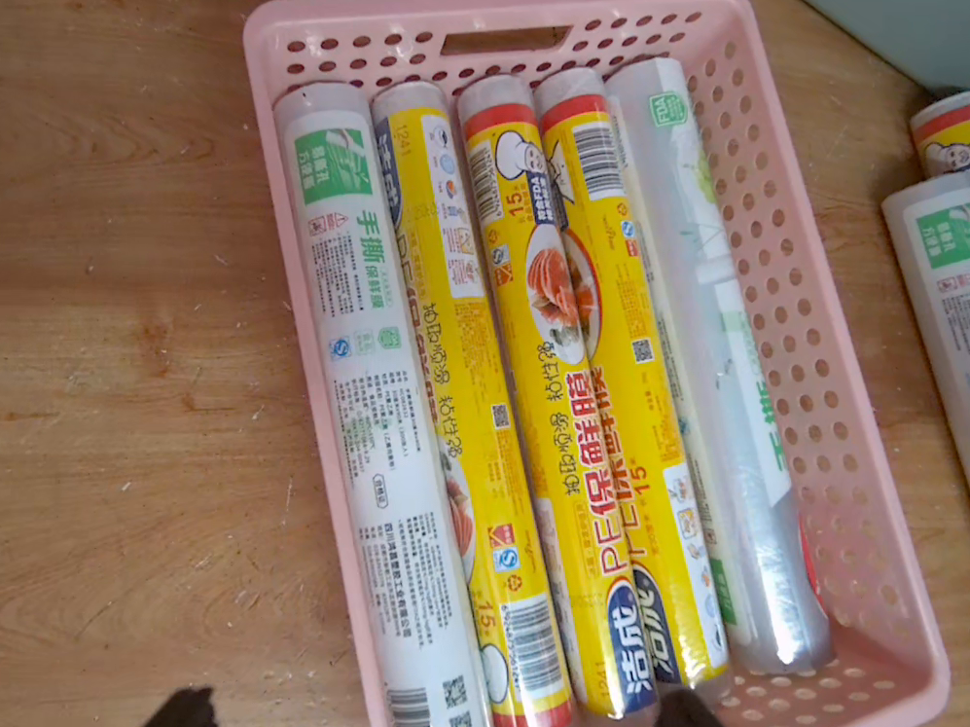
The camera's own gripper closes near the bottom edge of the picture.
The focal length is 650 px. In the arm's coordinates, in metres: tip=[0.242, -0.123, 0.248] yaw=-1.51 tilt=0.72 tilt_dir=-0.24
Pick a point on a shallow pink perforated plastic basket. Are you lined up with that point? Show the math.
Shallow pink perforated plastic basket: at (491, 3)
Going straight down, the gripper lands at: (303, 571)
Error right in the picture ≈ 0.071 m
Error up in the picture ≈ 0.238 m
Picture right, in the arm's axes = (cos(yaw), sin(yaw)) = (cos(-1.51), sin(-1.51)) = (0.061, -0.998)
Picture up, in the arm's axes = (-sin(yaw), cos(yaw)) = (0.998, 0.061)
Move = error right × picture right + error up × picture up = 0.071 × (0.061, -0.998) + 0.238 × (0.998, 0.061) = (0.242, -0.056) m
Target = tip + move = (0.242, -0.123) + (0.242, -0.056) = (0.484, -0.179) m
Distance to move = √(0.242² + (-0.056)²) = 0.248 m
Lined up (within 0.02 m)? 0.248 ≥ 0.02, so no
